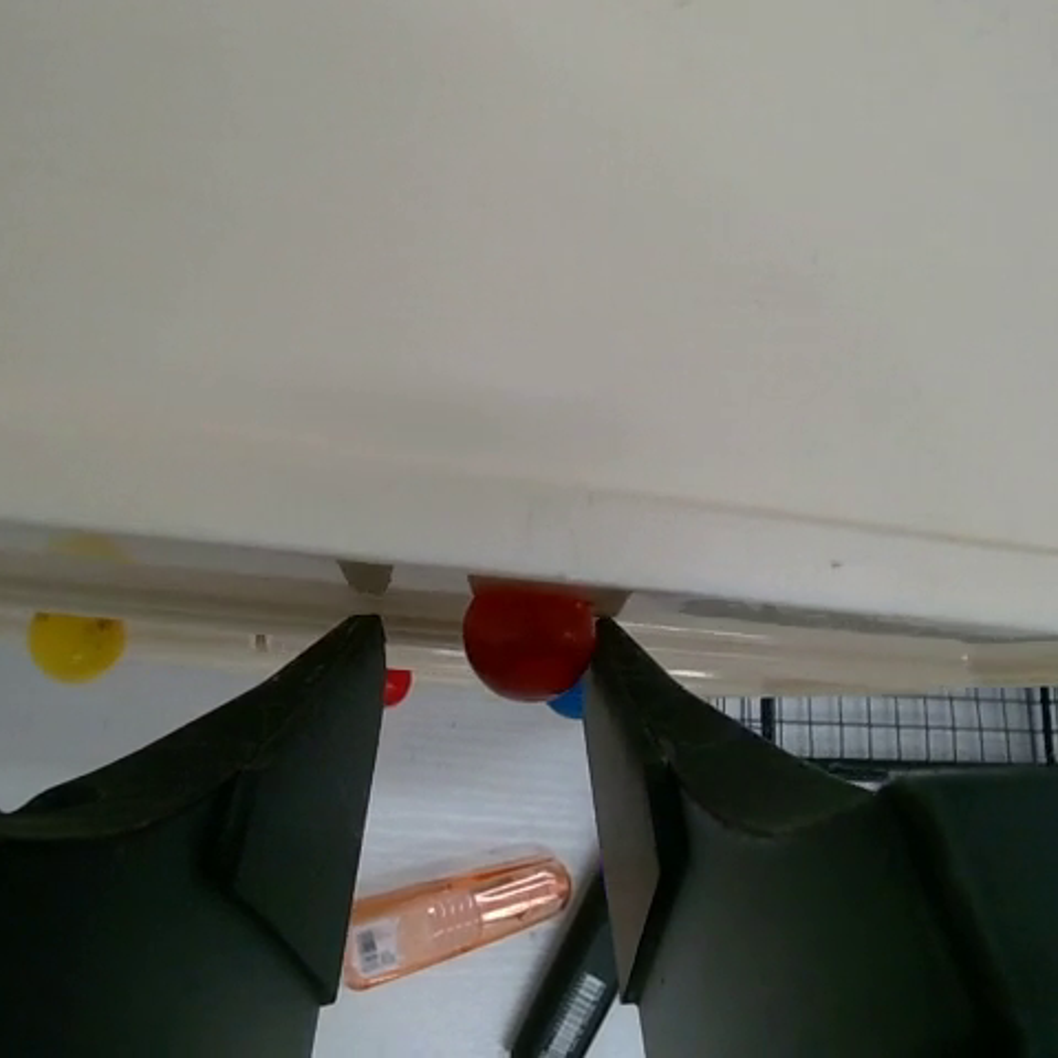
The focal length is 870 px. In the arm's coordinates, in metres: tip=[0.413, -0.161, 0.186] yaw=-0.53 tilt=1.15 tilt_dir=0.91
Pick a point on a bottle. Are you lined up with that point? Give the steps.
Bottle: at (411, 926)
Where the gripper would land if it went straight down: (474, 635)
Gap right in the image ~ 0.018 m (as if seen from straight overhead; perspective puts the point's pixel left of the landing spot)
Gap up in the image ~ -0.078 m
Image right, in the arm's axes = (cos(yaw), sin(yaw)) = (cos(-0.53), sin(-0.53)) = (0.863, -0.506)
Image up, in the arm's axes = (-sin(yaw), cos(yaw)) = (0.506, 0.863)
Move = gap right * image right + gap up * image up = 0.018 * (0.863, -0.506) + (-0.078) * (0.506, 0.863) = (-0.024, -0.076) m
New position = tip + move = (0.413, -0.161) + (-0.024, -0.076) = (0.389, -0.237) m
Length of the move = sqrt((-0.024)**2 + (-0.076)**2) = 0.080 m
Lined up (within 0.02 m)? 0.080 >= 0.02, so no
